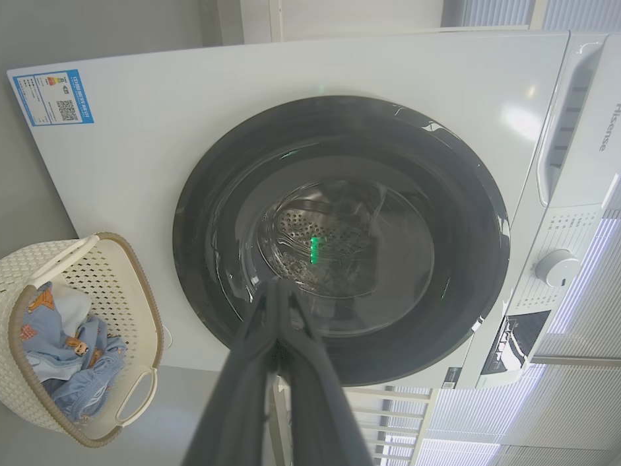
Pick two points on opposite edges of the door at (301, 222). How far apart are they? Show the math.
Physical size: about 43.7 cm
Edges: (184, 184), (499, 286)
Apparent size = sqrt((499 - 184)^2 + (286 - 184)^2) = 331 px
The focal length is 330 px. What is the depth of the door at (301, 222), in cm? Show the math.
Distance = focal length * physical size / apparent size = 330 * 43.7 / 331 = 43.6 cm
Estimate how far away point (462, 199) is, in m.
0.387
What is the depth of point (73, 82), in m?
0.414
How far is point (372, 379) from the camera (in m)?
0.539
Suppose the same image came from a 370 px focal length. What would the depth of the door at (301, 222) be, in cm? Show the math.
Distance = focal length * physical size / apparent size = 370 * 43.7 / 331 = 48.8 cm
